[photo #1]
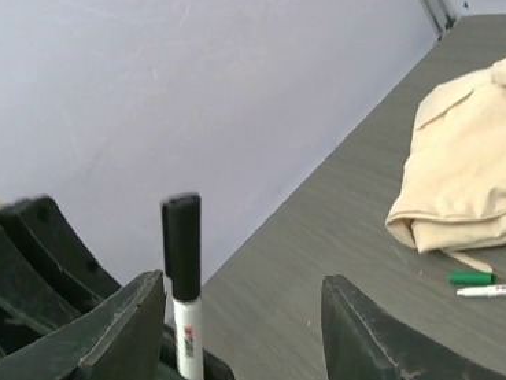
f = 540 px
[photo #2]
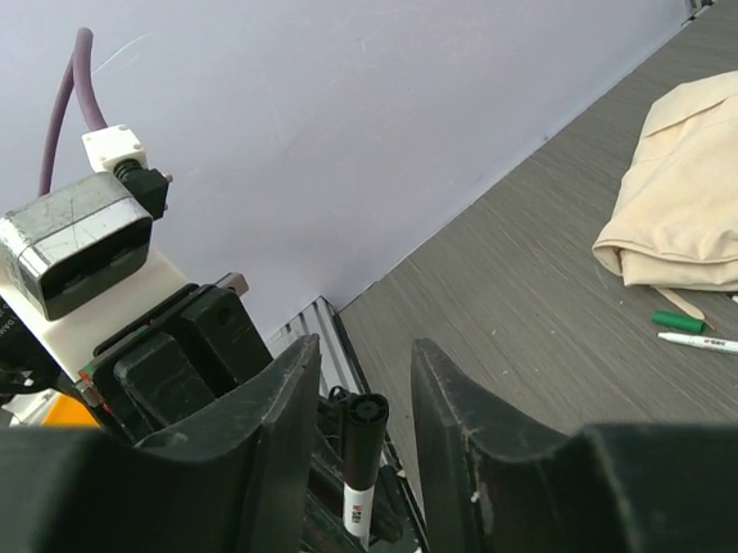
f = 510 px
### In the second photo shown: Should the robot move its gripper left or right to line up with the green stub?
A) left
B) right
B

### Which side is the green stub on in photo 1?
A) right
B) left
A

